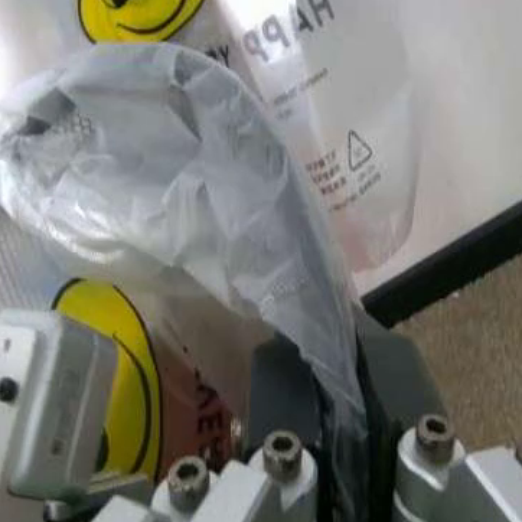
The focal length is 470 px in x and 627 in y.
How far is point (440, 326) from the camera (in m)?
0.52
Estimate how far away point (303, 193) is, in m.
0.12
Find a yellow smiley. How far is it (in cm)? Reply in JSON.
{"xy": [121, 7], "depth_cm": 33.0}
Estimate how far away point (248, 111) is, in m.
0.12
